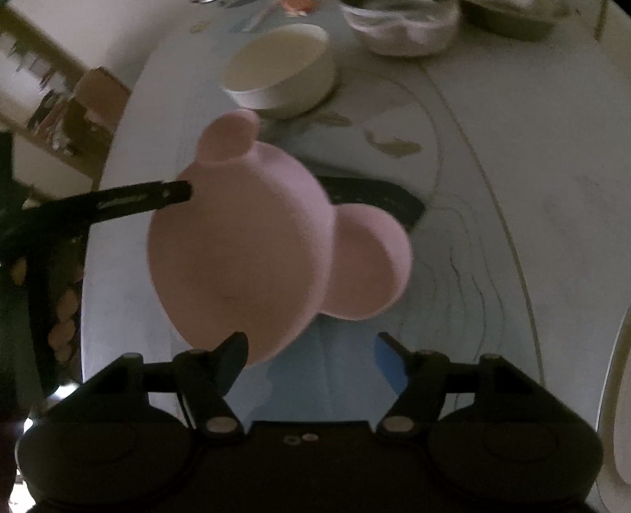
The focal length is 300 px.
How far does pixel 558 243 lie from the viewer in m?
0.17

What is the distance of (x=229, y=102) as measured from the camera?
32.6cm

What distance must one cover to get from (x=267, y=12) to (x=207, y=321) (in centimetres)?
50.2

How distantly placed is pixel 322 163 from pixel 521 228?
0.559 ft

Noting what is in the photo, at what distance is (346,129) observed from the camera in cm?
25.4

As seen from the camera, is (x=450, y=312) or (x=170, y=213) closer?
(x=450, y=312)

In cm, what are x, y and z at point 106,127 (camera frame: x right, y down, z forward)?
(-74.9, -47.5, 81.2)

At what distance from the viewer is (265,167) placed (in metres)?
0.24

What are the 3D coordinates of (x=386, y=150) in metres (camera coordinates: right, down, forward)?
(0.059, -0.088, 0.234)

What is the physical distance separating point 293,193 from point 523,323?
194 mm

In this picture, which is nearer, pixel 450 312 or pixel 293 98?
pixel 450 312

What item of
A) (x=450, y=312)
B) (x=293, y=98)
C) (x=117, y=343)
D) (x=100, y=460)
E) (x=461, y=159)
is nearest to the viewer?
(x=100, y=460)

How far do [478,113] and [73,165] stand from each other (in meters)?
2.43

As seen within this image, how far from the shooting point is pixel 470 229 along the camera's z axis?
0.635 feet

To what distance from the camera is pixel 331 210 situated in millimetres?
199

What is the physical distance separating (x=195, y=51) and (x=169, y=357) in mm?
513

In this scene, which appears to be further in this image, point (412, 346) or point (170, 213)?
point (170, 213)

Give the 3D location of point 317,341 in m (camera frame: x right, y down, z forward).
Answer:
(0.001, 0.060, 0.207)

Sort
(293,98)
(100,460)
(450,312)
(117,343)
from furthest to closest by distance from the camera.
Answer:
(117,343)
(293,98)
(450,312)
(100,460)

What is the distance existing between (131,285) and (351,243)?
9.95 inches

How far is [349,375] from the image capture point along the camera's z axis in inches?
7.59

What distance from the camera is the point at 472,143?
211 mm

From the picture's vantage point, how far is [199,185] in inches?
10.35
